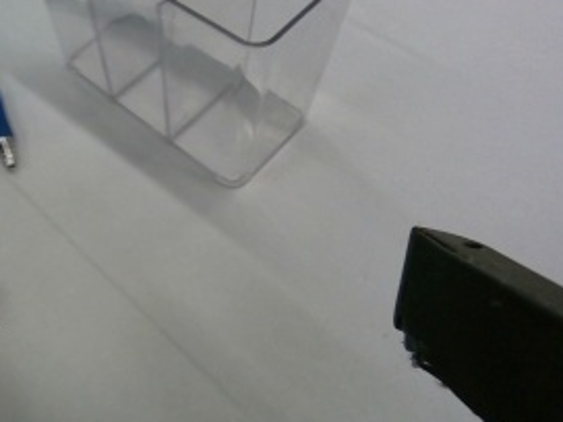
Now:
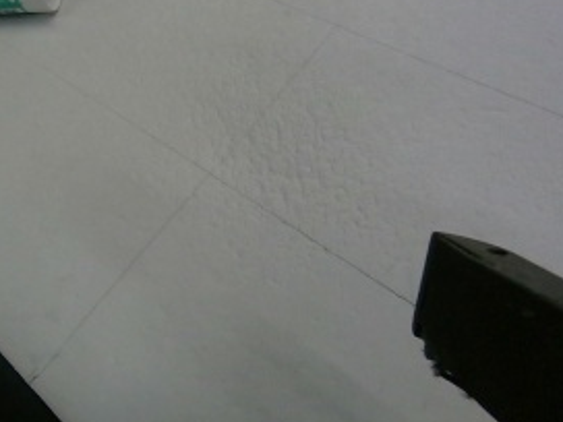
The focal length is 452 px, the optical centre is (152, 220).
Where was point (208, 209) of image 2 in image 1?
out of view
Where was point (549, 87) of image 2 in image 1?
out of view
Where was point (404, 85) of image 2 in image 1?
out of view
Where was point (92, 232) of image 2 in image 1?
out of view
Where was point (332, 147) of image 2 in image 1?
out of view
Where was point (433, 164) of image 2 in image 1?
out of view
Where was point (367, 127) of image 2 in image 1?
out of view
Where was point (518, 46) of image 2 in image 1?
out of view
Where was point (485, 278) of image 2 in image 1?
on the gripper
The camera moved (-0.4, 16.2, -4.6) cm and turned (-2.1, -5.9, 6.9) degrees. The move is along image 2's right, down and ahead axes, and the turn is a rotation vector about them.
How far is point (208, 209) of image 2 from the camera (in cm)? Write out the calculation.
Match in image 1: out of view, so can't triangulate
Depth ≈ 18.2 cm
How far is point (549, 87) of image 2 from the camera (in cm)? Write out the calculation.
Match in image 1: out of view, so can't triangulate
Depth ≈ 17.0 cm
